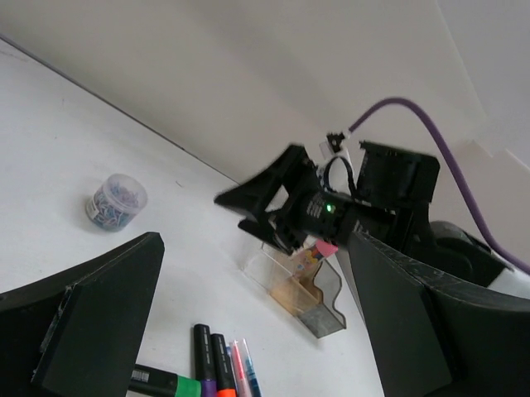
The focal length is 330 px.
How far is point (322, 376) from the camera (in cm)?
57.4
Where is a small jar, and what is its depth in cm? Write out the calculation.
Location: (120, 198)
Edge pixels: (95, 223), (137, 182)
Size in the image = sqrt((137 - 95)**2 + (223 - 182)**2) = 59 px
Actual size ~ 7.7 cm
Depth = focal length * actual size / size in the image = 330 * 7.7 / 59 = 43.1 cm
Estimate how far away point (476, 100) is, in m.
0.791
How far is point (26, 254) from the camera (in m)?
0.327
